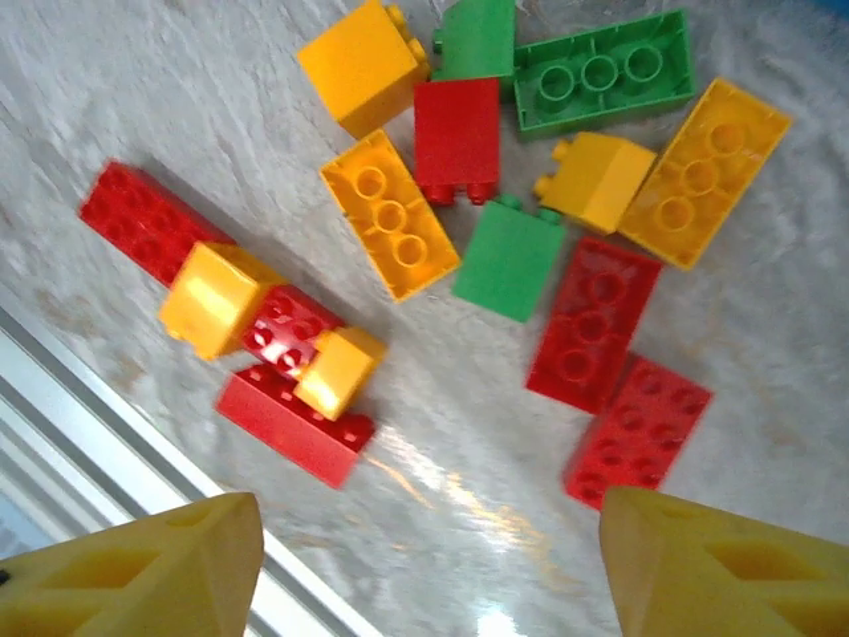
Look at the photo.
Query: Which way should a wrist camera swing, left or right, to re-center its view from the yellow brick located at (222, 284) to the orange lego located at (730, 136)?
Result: right
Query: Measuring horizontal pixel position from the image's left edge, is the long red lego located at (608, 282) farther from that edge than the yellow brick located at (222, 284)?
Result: yes
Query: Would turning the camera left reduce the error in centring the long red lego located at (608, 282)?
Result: no
